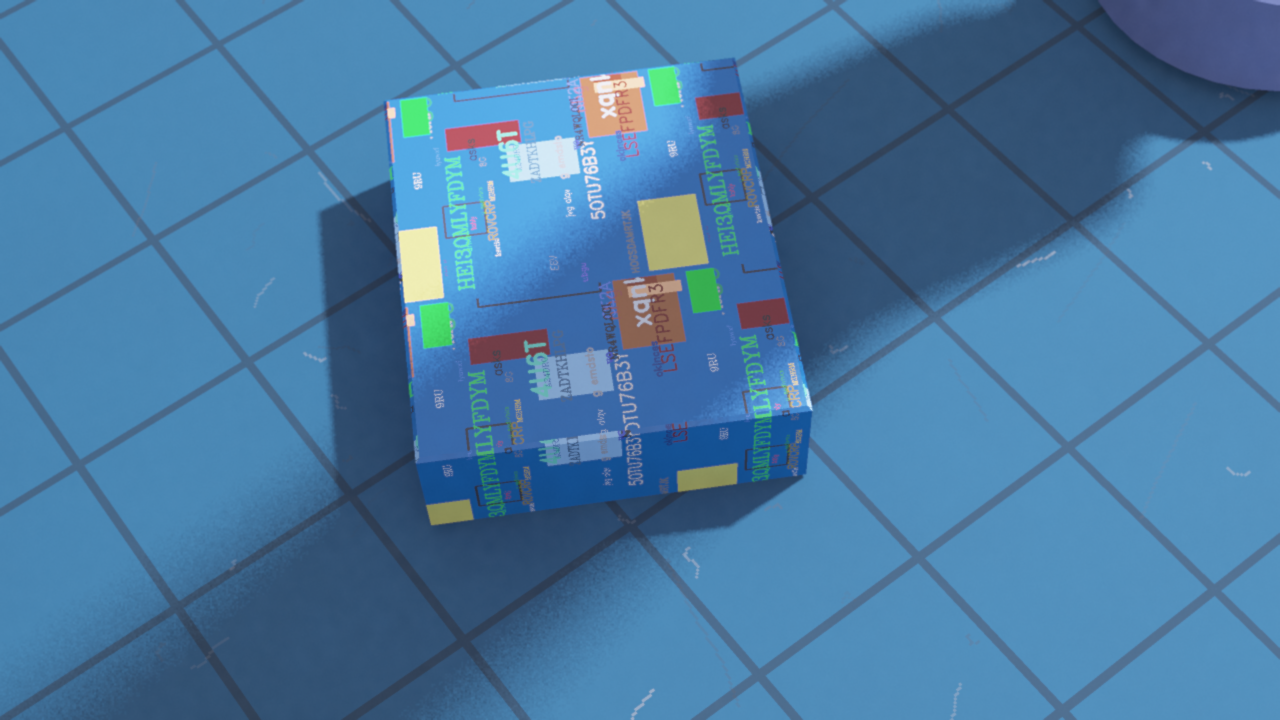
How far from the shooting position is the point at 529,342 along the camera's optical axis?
1.225ft

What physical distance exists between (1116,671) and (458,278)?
0.481 ft

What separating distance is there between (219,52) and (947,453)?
19.3 cm

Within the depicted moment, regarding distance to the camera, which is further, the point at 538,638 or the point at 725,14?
the point at 725,14

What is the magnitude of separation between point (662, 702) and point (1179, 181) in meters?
0.165

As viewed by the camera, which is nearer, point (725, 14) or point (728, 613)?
point (728, 613)

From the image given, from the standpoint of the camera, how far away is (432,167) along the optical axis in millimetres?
397

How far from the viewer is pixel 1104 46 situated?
0.444 m

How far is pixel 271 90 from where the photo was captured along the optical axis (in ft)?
1.454

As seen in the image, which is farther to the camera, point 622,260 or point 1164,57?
point 1164,57

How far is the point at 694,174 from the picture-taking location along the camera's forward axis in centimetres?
39.4

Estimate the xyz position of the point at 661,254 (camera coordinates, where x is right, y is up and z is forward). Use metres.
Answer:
(0.004, 0.021, 0.384)

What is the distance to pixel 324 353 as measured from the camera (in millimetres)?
405

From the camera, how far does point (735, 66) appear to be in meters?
0.410

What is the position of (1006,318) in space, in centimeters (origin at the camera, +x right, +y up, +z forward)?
(7.7, 0.9, 40.5)

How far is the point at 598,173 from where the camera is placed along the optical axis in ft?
1.295

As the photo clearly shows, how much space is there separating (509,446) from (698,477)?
0.135 feet

